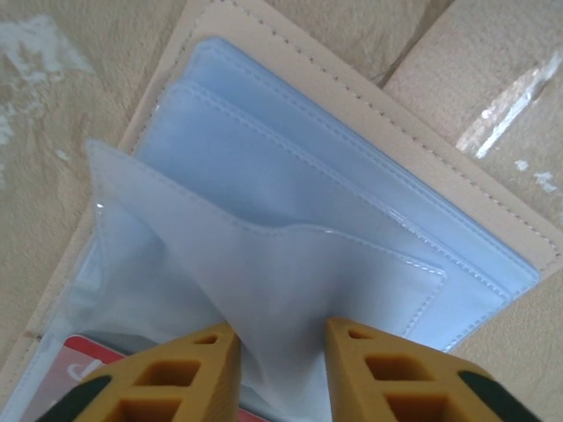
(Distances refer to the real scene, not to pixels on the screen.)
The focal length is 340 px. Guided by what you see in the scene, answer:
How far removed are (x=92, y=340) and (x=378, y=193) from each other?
82 mm

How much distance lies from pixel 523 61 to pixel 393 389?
73 millimetres

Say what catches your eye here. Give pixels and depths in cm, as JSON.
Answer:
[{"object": "stacked blue pockets", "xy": [352, 202], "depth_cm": 7.9}]

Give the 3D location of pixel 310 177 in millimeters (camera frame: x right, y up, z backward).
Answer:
(7, 7, -77)

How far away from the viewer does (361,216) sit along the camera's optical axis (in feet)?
0.261

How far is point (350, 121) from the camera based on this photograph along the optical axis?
7.8 centimetres

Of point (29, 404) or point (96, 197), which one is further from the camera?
point (29, 404)

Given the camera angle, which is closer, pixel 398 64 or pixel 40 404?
pixel 398 64

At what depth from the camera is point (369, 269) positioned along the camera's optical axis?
83 millimetres

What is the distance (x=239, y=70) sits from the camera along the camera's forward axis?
0.071 metres

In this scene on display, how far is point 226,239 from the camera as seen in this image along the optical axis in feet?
0.261

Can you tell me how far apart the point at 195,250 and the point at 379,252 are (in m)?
0.044

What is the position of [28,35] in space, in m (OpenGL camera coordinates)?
(-0.051, 0.036, -0.070)

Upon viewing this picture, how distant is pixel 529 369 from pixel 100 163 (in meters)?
0.137

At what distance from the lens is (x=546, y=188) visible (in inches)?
3.33

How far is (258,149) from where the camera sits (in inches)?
2.92

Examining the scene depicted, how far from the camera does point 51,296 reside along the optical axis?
9.3cm
